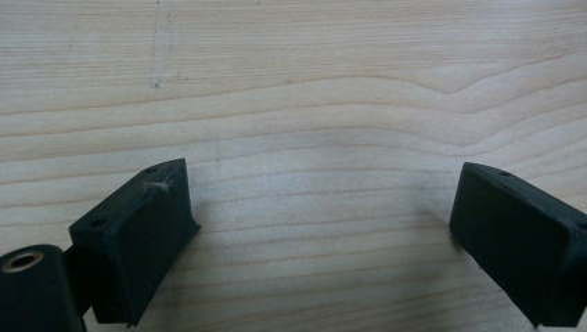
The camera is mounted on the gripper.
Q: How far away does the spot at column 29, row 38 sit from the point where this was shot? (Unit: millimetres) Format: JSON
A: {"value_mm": 137}
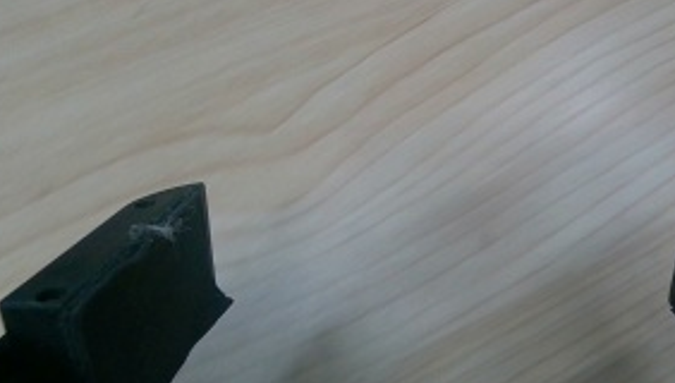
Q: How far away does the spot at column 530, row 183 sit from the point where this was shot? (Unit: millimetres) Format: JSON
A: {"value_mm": 125}
